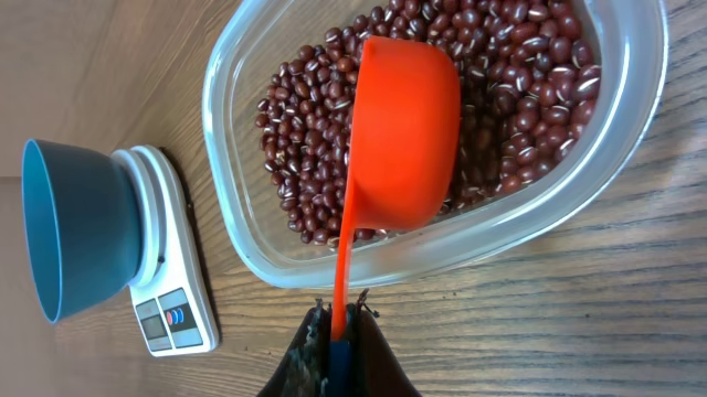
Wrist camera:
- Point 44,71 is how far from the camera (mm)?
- 544 mm
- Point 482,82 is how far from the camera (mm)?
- 131 mm
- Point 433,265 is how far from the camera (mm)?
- 102 mm
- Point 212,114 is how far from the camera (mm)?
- 166 mm
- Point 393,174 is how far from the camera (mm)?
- 100 mm
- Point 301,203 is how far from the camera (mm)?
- 169 mm
